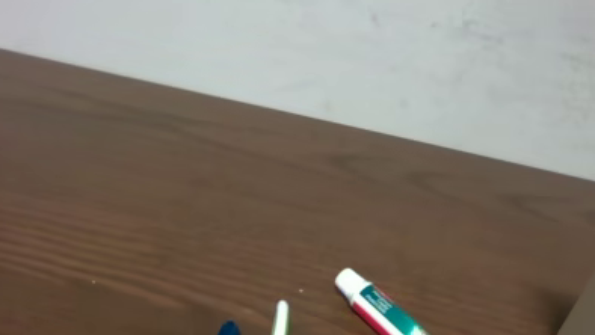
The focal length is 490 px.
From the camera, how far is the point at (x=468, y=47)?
54.2 centimetres

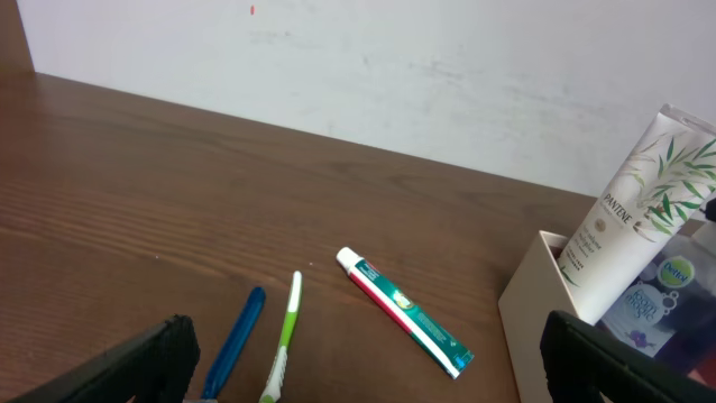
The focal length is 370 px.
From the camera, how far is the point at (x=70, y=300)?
26.8 centimetres

